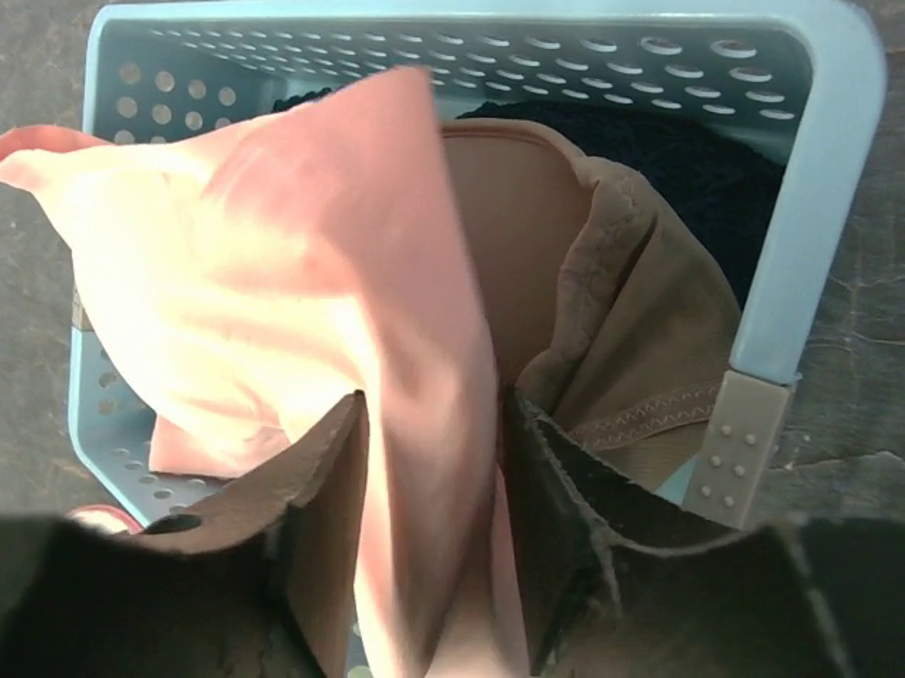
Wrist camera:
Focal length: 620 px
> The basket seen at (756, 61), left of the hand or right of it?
Right
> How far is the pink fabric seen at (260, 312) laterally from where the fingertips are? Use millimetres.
Left by 55mm
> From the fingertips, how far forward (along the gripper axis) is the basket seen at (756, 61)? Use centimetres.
4.0cm
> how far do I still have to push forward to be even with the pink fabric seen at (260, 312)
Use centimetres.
4.5cm
